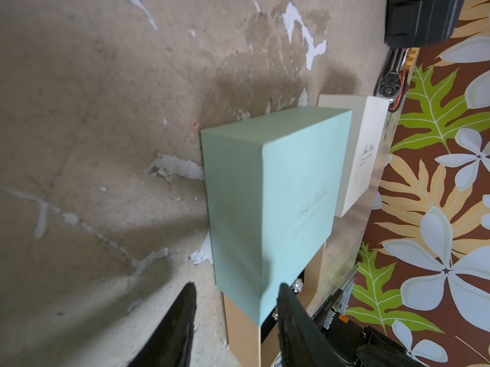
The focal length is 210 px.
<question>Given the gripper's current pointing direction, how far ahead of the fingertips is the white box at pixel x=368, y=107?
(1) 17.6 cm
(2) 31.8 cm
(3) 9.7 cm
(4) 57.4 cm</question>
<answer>3</answer>
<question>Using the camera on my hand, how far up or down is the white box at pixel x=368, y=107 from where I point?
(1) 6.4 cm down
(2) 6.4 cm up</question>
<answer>2</answer>
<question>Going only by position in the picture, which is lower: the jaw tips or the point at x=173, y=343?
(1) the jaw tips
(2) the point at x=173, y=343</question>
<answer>2</answer>
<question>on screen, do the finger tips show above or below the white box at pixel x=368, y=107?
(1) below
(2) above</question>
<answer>1</answer>
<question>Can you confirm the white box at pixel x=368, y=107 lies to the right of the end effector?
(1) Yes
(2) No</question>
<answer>1</answer>
